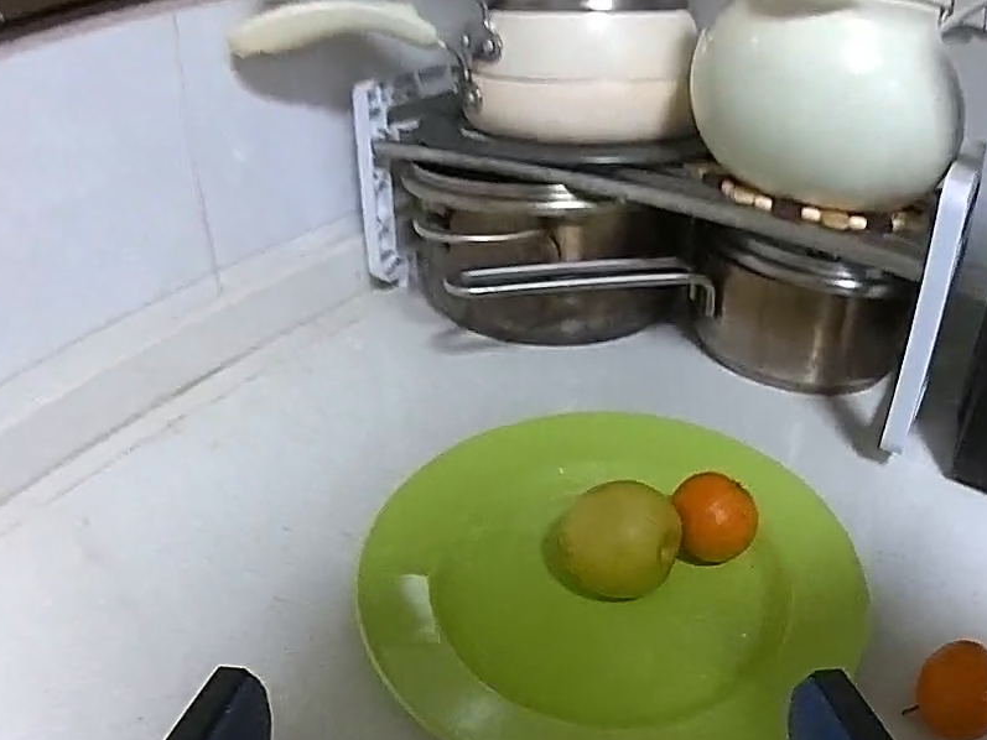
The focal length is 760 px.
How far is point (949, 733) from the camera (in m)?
0.25
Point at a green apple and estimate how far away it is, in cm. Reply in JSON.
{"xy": [619, 540], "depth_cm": 30.3}
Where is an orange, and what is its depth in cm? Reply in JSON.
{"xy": [716, 517], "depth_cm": 32.2}
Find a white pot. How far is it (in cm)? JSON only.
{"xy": [829, 78], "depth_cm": 30.6}
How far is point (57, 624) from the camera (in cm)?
31.5
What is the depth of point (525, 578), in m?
0.34
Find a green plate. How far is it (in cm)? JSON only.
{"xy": [487, 699], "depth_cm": 27.6}
